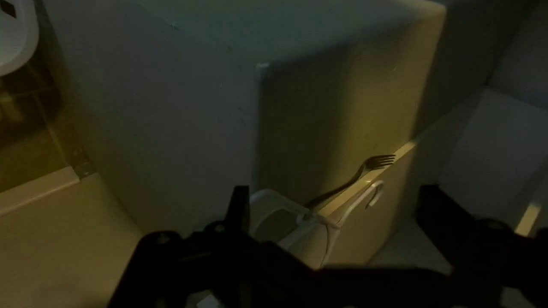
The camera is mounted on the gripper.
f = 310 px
Input: Along the viewing direction, how far away is the surface at (x=425, y=79)?
A: 62cm
B: 44cm
Output: B
Input: How distant is the surface at (x=395, y=200) from the bottom shelf at (x=385, y=220)?
A: 2cm
B: 6cm
C: 1cm
D: 3cm
Output: B
Input: Give me the depth of the surface at (x=418, y=149).
A: 40cm
B: 58cm
Output: B
Input: In this picture, how far from the camera is the bottom shelf at (x=385, y=220)?
A: 103cm
B: 157cm
C: 68cm
D: 237cm
Output: C
Input: Checking: how far is the surface at (x=395, y=200) from my camera right now?
A: 184cm
B: 110cm
C: 66cm
Output: C
